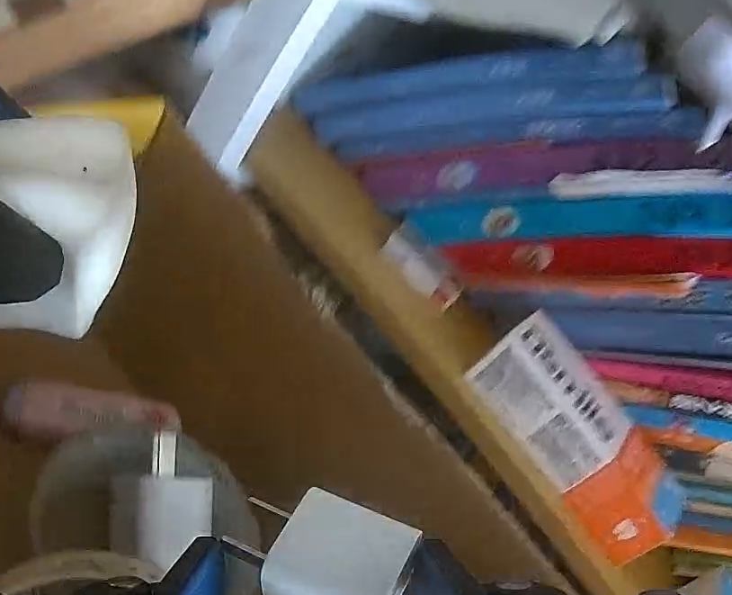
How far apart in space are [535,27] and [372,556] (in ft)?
0.95

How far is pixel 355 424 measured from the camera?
21.7cm

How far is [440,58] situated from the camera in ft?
1.37

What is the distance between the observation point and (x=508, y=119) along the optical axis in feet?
1.27

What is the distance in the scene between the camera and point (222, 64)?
37.7 cm

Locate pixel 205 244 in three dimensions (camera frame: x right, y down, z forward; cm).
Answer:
(-5.8, -2.0, 24.0)

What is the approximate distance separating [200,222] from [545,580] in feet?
0.56

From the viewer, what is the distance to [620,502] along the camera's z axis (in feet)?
1.10

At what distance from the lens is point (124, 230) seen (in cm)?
14.2

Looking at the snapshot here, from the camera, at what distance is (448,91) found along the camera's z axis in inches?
15.86

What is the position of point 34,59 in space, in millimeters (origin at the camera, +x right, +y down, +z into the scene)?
(-182, -141, 331)

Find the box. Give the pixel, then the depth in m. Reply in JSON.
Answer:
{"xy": [249, 355], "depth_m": 0.238}

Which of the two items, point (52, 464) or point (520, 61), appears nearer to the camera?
point (52, 464)

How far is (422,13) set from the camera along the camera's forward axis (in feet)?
1.35

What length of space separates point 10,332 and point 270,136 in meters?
0.22

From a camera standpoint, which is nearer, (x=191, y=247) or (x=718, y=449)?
(x=191, y=247)

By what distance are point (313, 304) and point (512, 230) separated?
21.0cm
